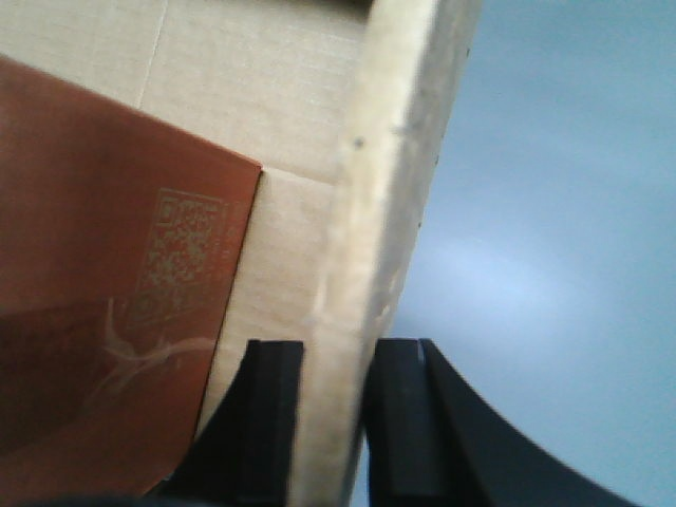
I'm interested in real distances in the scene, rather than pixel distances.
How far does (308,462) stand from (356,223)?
0.041 m

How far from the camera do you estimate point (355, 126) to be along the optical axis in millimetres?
83

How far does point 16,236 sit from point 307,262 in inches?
6.01

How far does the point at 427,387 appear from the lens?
95mm

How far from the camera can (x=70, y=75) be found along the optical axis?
0.276 meters

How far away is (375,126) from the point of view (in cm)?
8.2

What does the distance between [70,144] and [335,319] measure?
7.9 centimetres

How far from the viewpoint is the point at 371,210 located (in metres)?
0.083

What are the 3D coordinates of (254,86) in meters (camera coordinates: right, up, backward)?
(-0.041, 0.074, -0.258)

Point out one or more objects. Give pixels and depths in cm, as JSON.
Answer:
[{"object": "red-brown printed panel", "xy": [95, 316], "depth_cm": 14.9}]

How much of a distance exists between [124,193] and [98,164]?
1.5 cm

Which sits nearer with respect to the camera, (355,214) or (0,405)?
(355,214)

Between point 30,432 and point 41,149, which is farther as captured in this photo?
point 30,432

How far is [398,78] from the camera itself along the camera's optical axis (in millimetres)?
82

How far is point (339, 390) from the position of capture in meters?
0.088

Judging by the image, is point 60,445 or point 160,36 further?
point 160,36

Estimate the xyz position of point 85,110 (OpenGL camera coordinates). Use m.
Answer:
(-0.059, 0.029, -0.122)

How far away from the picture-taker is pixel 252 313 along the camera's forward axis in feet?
0.844
